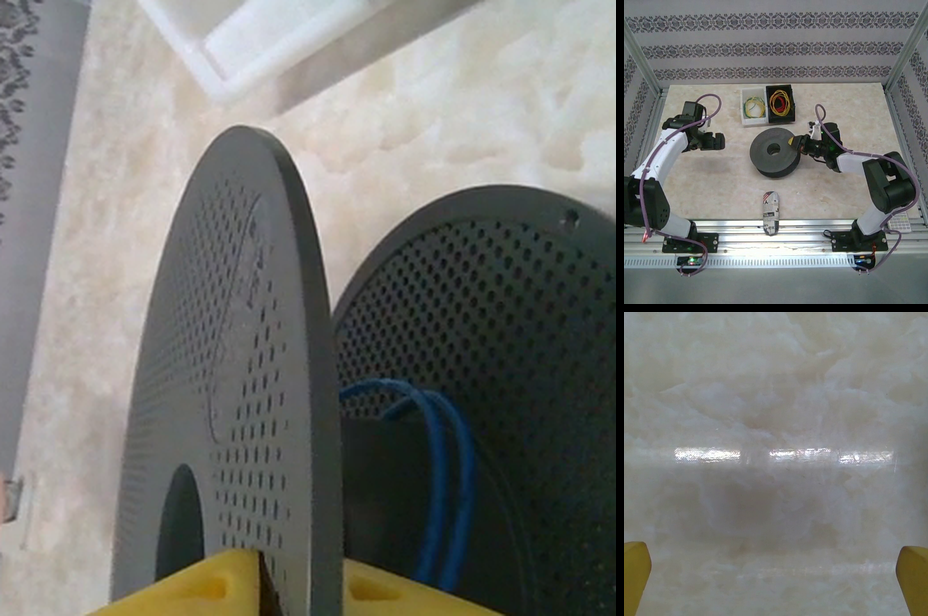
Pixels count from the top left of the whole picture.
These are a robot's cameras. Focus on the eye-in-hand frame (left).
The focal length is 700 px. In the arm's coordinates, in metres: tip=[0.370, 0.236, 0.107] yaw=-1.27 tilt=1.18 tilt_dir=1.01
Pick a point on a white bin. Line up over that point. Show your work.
White bin: pixel (283, 11)
Spot straight below the gripper: (613, 580)
Error right in the picture ≈ -0.084 m
Error up in the picture ≈ 0.189 m
Picture right, in the arm's axes = (cos(yaw), sin(yaw)) = (cos(-1.27), sin(-1.27)) = (0.296, -0.955)
Picture up, in the arm's axes = (-sin(yaw), cos(yaw)) = (0.955, 0.296)
Move = error right · picture right + error up · picture up = -0.084 · (0.296, -0.955) + 0.189 · (0.955, 0.296) = (0.156, 0.136) m
Target = tip + move = (0.370, 0.236) + (0.156, 0.136) = (0.526, 0.372) m
Length of the move = √(0.156² + 0.136²) = 0.207 m
Already lined up (within 0.02 m)? 0.207 ≥ 0.02, so no
